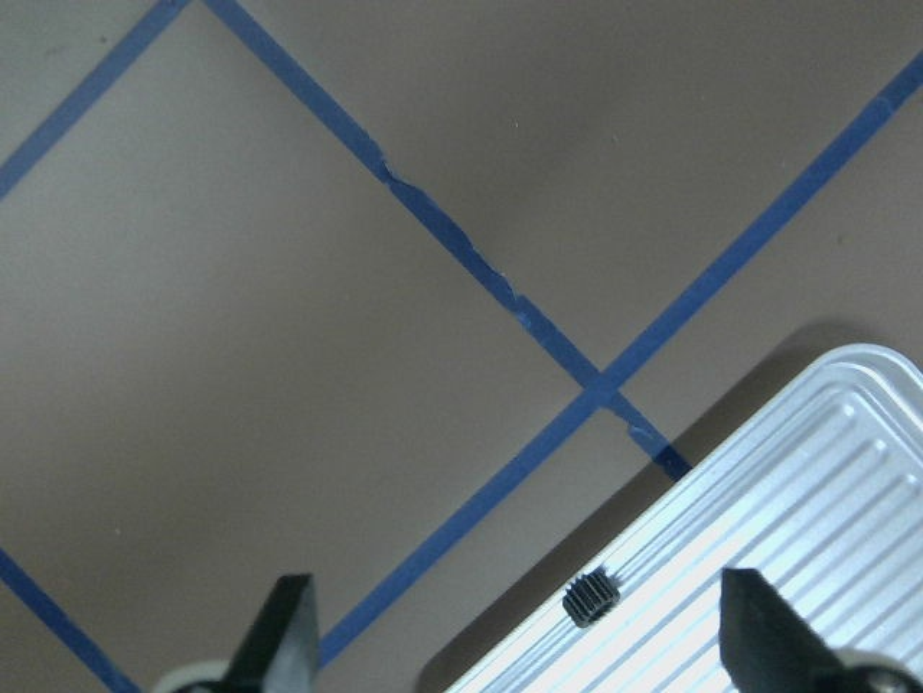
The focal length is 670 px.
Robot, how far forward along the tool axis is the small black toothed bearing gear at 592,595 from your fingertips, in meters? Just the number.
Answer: 0.100
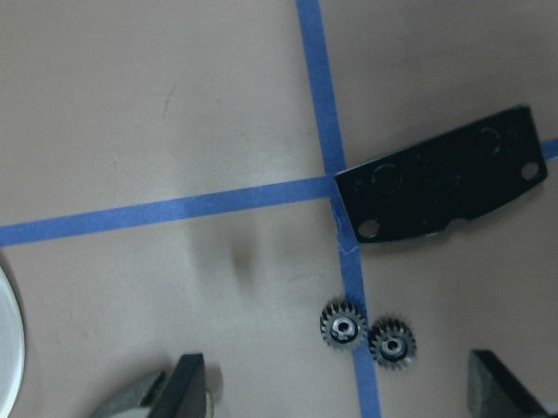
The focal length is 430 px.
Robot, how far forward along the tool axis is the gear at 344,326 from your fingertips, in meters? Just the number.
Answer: 0.047
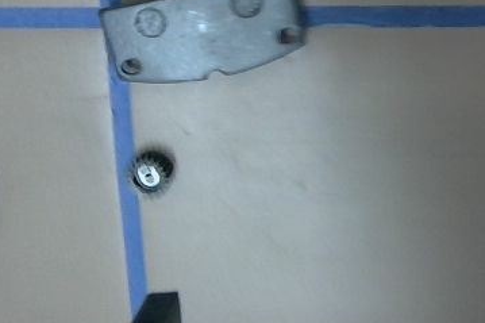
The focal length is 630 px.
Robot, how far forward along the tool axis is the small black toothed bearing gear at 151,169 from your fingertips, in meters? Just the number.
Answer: 0.147
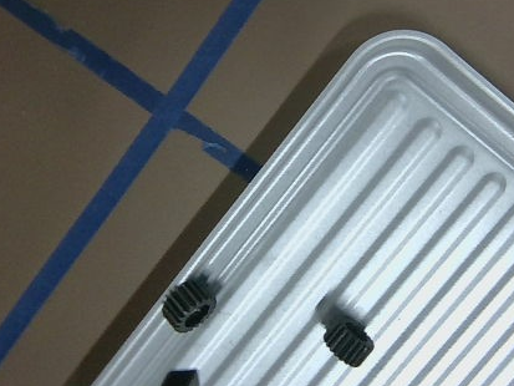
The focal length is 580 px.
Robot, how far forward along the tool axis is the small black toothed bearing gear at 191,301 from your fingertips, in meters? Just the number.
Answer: 0.086
